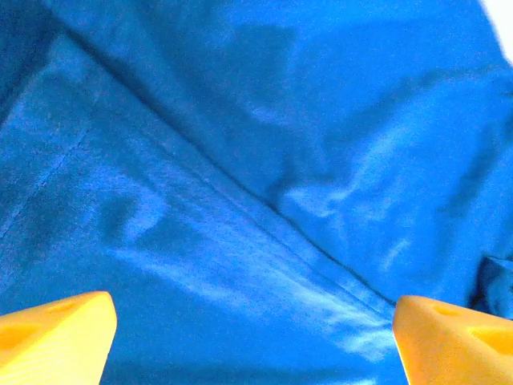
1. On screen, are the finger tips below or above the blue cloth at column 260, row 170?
below
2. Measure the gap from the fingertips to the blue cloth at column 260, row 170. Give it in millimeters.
76
